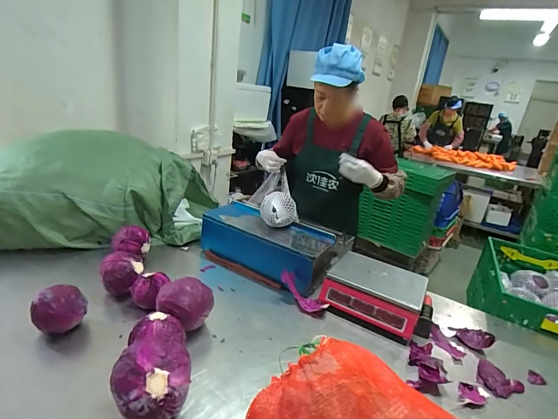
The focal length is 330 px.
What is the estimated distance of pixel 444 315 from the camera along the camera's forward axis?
1097 mm

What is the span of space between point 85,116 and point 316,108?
48.13 inches

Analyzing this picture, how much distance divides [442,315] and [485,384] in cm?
26.2

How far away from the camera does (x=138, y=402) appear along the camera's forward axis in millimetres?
589

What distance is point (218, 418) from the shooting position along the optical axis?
0.682m

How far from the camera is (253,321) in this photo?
3.192 ft

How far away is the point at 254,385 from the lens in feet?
2.534

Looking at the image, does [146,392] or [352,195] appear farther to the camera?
[352,195]

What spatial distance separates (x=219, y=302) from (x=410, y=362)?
0.572 meters

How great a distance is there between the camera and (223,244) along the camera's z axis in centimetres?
123.6

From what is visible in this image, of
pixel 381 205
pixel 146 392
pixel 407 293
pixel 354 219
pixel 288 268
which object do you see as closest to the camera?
pixel 146 392

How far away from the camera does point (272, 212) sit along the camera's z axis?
45.28 inches

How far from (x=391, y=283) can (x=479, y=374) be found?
0.322 metres

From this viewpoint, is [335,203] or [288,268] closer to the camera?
[288,268]

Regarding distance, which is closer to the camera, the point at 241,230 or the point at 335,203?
the point at 241,230

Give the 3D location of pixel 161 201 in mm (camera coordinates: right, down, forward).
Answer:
(-468, -32, 1314)

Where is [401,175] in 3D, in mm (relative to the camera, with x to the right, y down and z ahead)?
(504, -141, 1359)

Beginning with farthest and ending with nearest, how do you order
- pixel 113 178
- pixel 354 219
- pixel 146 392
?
pixel 354 219
pixel 113 178
pixel 146 392

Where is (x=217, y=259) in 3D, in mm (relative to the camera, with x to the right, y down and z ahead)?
(-232, 187, 1243)

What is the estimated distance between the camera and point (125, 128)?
1.768 metres

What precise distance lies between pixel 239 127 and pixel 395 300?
5.092 feet

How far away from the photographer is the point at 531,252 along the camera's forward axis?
164.5 centimetres

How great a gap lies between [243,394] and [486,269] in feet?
3.950
